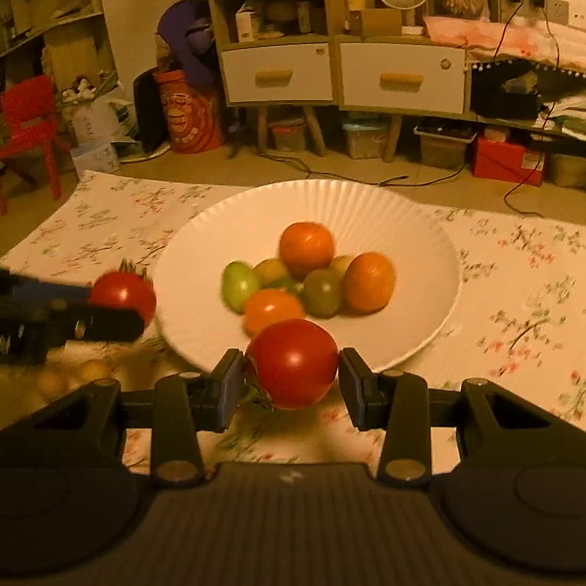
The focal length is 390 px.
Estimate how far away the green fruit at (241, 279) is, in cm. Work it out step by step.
Actual size ~ 2.9 cm
Edges: (224, 301), (251, 267)
Size in pixels = sqrt((251 - 224)**2 + (301 - 267)**2) = 43 px
Distance = focal length * actual size / size in pixels = 390 * 2.9 / 43 = 26.3 cm
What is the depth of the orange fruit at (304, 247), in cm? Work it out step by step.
Actual size ~ 4.0 cm
Edges: (281, 259), (331, 235)
Size in pixels = sqrt((331 - 281)**2 + (259 - 235)**2) = 55 px
Distance = focal length * actual size / size in pixels = 390 * 4.0 / 55 = 28.4 cm
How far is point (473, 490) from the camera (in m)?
0.046
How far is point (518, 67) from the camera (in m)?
0.801
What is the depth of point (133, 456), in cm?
19.8
